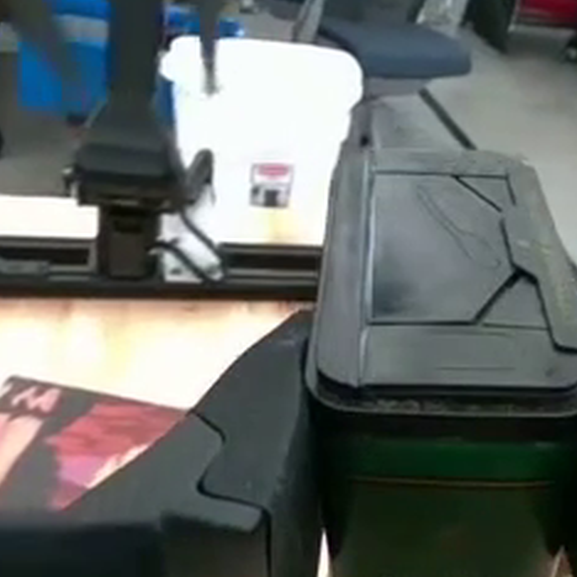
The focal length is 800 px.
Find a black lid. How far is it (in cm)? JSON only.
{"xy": [452, 324], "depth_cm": 8.5}
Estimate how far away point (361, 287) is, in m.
0.090
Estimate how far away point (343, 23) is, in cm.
282.8
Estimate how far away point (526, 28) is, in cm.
480.5
